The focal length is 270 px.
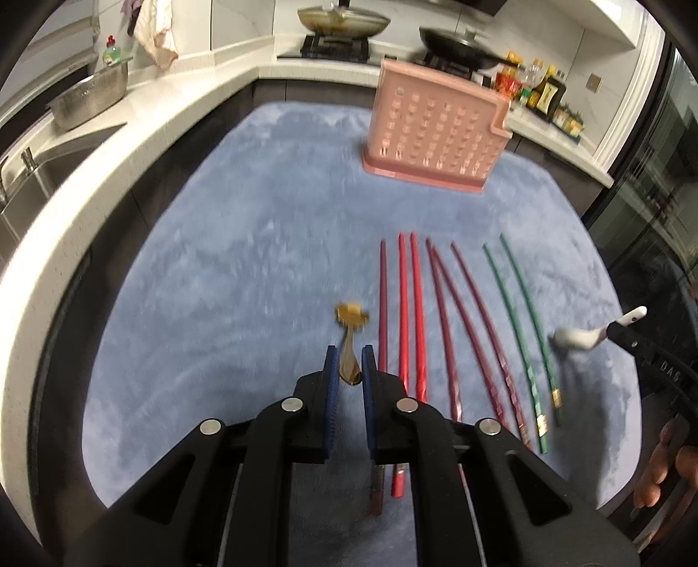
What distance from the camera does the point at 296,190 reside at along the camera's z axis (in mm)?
291

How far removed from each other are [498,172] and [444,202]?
0.668ft

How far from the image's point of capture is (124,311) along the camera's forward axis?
0.18 metres

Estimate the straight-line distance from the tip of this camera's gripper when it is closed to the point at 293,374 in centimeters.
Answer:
7.4

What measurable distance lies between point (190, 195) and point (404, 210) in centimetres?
25.6

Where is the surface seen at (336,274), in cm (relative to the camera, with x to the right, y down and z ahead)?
(-1.2, -0.7, 23.6)

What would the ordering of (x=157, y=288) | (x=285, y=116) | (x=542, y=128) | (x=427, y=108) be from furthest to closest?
(x=542, y=128)
(x=285, y=116)
(x=427, y=108)
(x=157, y=288)

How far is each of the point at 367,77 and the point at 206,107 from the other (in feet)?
1.33

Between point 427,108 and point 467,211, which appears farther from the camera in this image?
point 467,211

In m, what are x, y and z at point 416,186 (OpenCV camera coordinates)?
(0.088, -0.128, 0.331)

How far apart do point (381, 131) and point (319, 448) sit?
1.046 feet

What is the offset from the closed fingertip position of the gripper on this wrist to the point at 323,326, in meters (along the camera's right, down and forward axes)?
(-0.020, -0.001, 0.078)

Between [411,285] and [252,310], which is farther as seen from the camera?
[411,285]

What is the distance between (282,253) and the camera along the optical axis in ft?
0.79

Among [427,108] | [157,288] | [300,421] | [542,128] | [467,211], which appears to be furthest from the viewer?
[542,128]

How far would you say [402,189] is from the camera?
322 mm

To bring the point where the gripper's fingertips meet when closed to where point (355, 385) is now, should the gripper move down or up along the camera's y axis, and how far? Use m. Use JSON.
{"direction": "down", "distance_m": 0.039}

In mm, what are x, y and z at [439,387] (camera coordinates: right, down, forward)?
(71, 82, 191)

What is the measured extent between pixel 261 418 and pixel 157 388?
0.16 m

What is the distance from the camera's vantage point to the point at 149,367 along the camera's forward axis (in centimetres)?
16.4

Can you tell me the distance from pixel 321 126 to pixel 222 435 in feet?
1.49

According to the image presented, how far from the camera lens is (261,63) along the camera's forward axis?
19.63 inches

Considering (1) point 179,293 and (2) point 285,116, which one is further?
(2) point 285,116

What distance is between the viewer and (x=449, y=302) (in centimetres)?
23.7

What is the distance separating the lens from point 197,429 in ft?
0.20

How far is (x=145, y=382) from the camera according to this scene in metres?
0.16

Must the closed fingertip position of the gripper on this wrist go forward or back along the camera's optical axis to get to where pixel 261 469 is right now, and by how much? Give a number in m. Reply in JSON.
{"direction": "back", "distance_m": 0.080}
